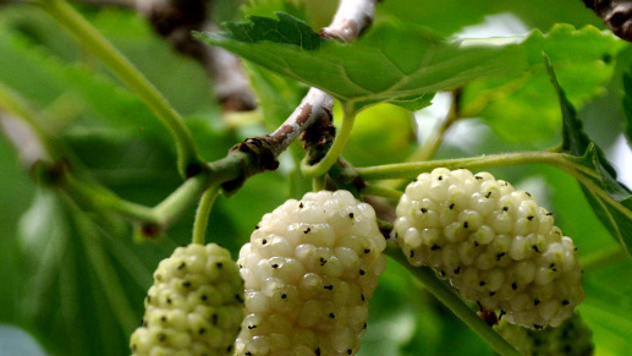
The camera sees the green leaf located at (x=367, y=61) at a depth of 15.9 cm.
